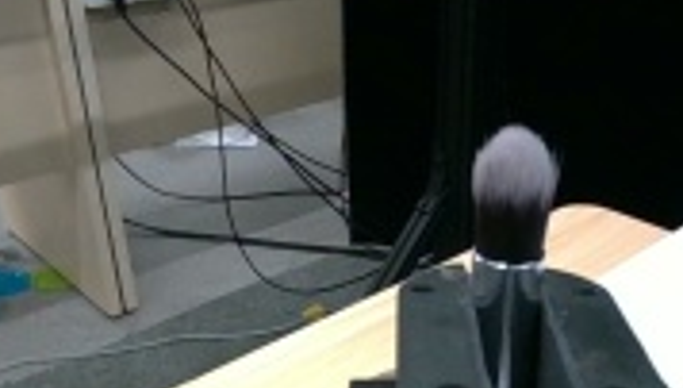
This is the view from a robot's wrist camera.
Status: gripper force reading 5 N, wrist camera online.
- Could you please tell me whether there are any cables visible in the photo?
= Yes, there are several.
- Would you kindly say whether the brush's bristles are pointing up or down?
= They are pointing up.
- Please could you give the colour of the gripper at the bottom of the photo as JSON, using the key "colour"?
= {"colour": "black"}
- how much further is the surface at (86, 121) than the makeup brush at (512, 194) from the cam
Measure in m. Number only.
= 1.41
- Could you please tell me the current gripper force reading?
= The gripper force reading is 5 N.
